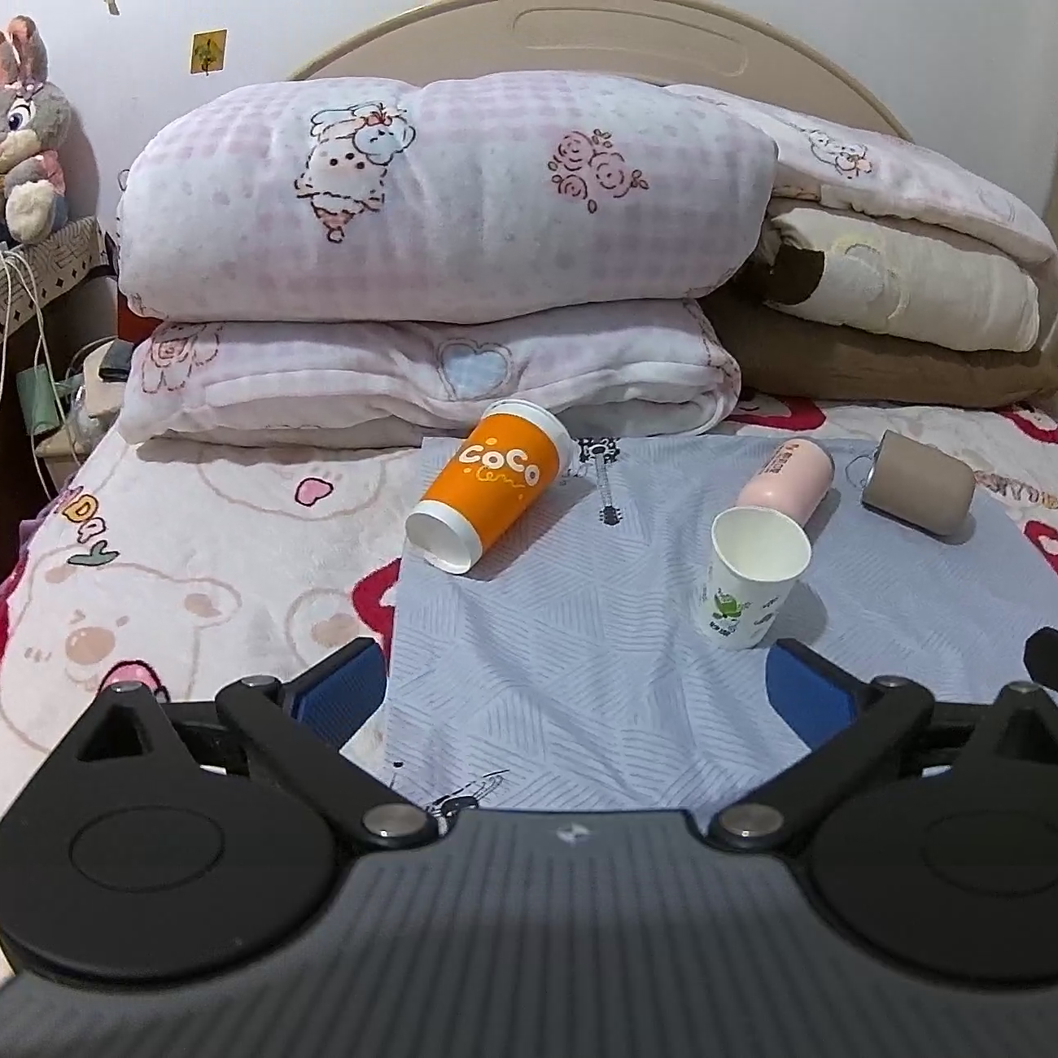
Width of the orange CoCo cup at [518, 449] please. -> 2.5 inches
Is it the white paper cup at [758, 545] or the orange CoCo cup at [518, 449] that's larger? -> The orange CoCo cup
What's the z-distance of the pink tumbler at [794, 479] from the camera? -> 18.3 inches
